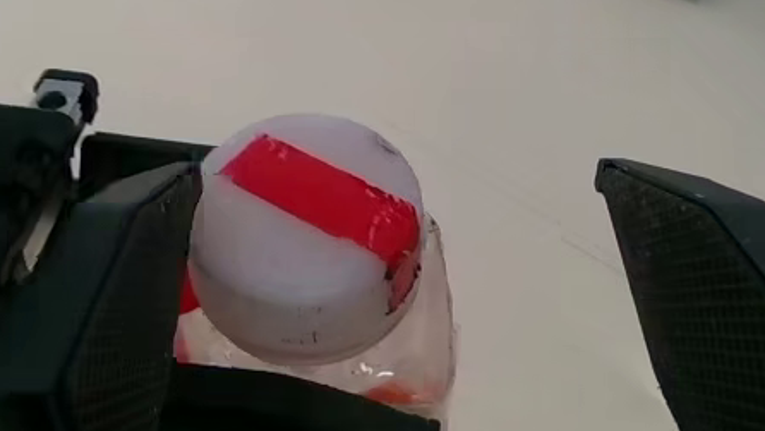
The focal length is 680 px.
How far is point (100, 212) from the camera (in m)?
0.075
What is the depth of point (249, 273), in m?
0.098
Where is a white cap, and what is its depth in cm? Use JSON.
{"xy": [304, 253], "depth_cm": 9.8}
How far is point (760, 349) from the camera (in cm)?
6.5
